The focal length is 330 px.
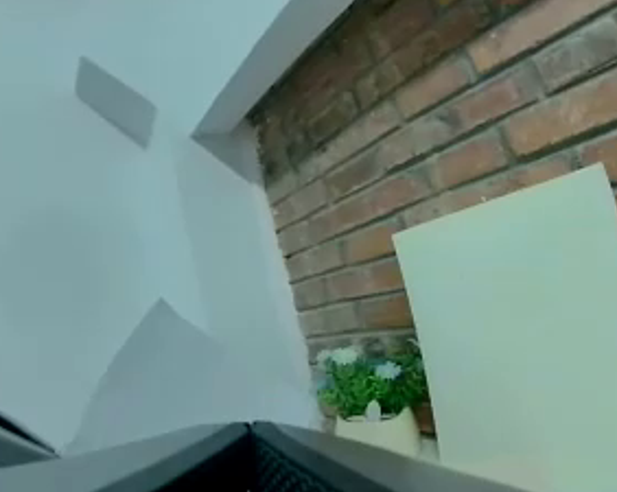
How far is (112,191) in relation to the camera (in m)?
0.64

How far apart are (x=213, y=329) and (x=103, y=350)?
0.23m

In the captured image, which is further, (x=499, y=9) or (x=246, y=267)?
(x=246, y=267)

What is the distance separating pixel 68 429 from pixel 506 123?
0.85 meters

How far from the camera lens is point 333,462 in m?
0.08

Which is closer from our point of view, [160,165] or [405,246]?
[405,246]

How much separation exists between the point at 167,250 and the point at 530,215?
0.62 m

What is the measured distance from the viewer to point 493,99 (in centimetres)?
37.4

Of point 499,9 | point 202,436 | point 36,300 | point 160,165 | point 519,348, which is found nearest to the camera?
point 202,436

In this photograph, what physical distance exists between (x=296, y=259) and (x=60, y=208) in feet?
1.68

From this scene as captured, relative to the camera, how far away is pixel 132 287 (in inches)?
24.34

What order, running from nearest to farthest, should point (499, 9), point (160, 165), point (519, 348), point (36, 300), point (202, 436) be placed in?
point (202, 436)
point (519, 348)
point (499, 9)
point (36, 300)
point (160, 165)

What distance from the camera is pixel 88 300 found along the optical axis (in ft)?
1.85

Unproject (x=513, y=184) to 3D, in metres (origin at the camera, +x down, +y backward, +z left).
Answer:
(-0.073, -0.373, -0.245)

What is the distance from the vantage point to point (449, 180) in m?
0.43

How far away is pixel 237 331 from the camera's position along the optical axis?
0.61 metres

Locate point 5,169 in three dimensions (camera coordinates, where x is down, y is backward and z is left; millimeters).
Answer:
(-174, -518, 632)

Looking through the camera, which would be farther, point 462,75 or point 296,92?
point 296,92

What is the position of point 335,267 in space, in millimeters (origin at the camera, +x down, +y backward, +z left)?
(39, -597, -50)

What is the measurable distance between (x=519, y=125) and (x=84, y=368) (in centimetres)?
79.6

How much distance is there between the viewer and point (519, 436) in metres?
0.31

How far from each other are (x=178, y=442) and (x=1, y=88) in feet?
3.03

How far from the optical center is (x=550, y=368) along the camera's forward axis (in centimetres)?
29.0
